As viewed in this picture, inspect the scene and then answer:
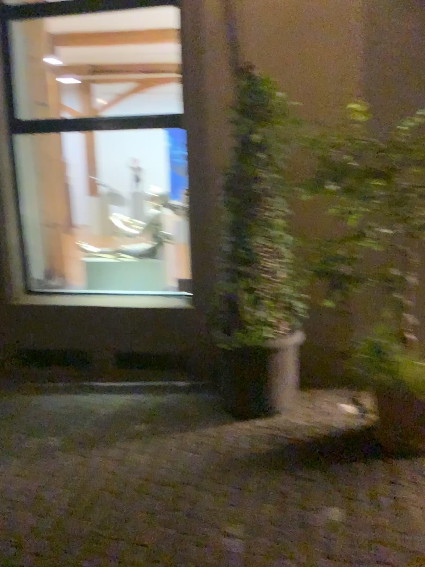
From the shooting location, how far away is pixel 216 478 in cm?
276

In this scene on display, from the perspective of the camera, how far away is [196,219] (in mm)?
3686

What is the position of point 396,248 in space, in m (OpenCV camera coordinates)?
(1.20, -0.23, 3.43)

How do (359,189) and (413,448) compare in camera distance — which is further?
(413,448)

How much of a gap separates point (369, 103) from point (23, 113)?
255 centimetres

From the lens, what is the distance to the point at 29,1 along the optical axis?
403 cm

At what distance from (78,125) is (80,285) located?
4.34 ft

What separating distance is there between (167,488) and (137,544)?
1.32 ft

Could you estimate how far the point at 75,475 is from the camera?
2886mm

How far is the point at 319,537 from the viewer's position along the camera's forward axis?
7.47ft

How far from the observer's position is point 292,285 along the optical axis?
3191mm

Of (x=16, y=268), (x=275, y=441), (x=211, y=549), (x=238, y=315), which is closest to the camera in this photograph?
(x=211, y=549)

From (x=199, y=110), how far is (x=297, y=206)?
0.94 metres

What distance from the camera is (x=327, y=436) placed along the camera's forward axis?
304 cm

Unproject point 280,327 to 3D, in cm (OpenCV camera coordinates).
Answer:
(42, 27, 327)

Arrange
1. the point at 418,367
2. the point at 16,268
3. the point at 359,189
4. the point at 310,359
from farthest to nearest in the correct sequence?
1. the point at 16,268
2. the point at 310,359
3. the point at 418,367
4. the point at 359,189

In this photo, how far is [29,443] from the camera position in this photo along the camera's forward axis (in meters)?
3.24

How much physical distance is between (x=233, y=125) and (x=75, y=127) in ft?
4.04

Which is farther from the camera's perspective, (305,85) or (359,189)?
(305,85)

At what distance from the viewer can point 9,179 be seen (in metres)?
4.12

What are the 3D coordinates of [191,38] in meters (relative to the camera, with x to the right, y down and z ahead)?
(-0.14, -1.65, 3.55)

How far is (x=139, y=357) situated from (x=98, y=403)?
596 millimetres

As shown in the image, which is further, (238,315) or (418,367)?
(238,315)
